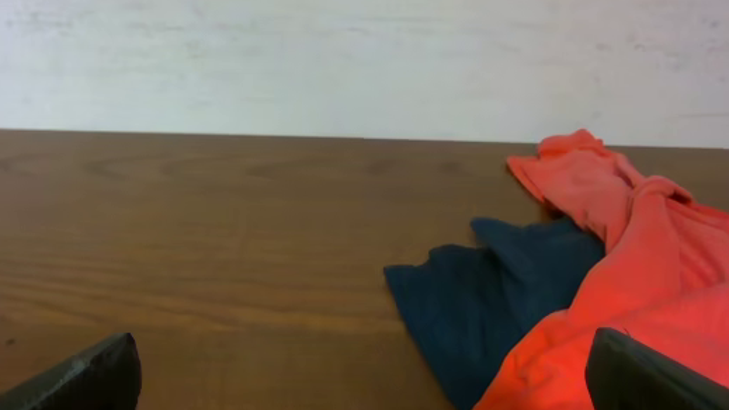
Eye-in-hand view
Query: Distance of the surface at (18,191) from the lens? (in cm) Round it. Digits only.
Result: 47
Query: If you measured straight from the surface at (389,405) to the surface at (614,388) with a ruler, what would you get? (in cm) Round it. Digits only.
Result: 21
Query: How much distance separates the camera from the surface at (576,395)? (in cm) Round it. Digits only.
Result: 23
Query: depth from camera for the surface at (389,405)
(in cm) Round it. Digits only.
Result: 27
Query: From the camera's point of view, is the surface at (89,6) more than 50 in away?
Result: no
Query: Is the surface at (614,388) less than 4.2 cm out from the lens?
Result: no
